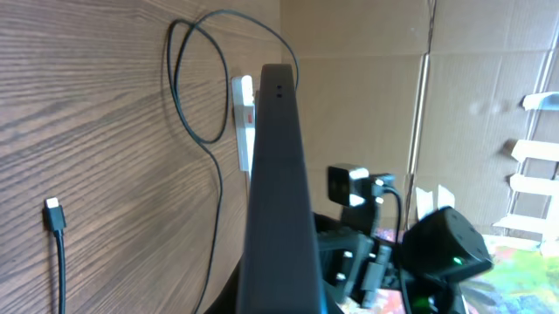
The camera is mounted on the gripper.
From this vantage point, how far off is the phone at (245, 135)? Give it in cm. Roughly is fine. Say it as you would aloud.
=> Sixty-one centimetres
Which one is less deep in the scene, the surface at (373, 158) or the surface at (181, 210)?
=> The surface at (181, 210)
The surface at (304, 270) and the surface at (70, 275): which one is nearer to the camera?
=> The surface at (304, 270)
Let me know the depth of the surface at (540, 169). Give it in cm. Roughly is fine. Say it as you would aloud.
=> Eighty-five centimetres
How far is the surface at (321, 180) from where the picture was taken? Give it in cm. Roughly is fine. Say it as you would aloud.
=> One hundred two centimetres
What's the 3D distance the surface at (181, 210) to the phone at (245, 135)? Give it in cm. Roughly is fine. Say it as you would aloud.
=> Twenty-three centimetres
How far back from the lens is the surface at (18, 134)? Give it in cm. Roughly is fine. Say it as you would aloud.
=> Twenty-two centimetres
